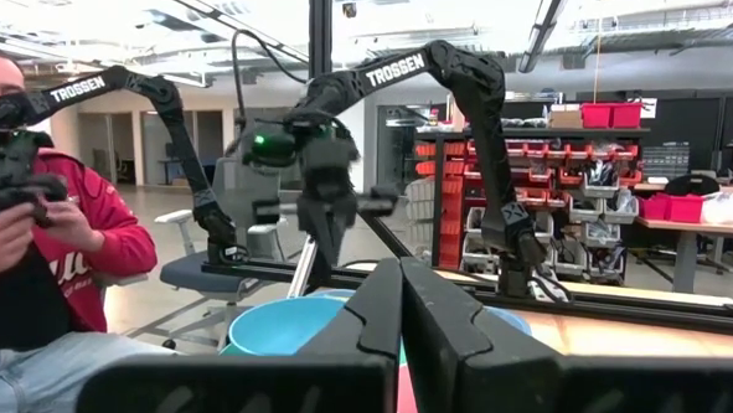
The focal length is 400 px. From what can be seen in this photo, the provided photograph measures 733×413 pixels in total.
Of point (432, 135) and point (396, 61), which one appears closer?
point (396, 61)

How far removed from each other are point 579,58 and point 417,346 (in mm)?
5131

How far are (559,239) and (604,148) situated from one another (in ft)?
1.765

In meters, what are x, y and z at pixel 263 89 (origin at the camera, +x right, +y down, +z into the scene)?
(-1.162, -1.314, 4.467)

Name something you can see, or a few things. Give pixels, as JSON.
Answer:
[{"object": "person", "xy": [34, 228]}]

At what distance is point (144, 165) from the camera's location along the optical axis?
14.568 feet

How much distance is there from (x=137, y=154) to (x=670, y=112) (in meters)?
5.442

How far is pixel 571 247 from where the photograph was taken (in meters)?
2.175

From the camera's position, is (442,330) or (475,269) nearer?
(442,330)

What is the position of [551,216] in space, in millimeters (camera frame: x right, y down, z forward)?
(1002, 54, 2186)

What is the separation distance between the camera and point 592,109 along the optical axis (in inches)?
79.65

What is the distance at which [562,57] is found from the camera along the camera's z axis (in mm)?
4402

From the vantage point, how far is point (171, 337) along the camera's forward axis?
2249mm

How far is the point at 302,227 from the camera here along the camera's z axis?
0.487 m

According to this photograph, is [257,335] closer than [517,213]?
Yes

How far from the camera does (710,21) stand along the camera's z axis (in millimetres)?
3766

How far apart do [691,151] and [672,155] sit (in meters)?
0.218

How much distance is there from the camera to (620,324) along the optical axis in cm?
62.6
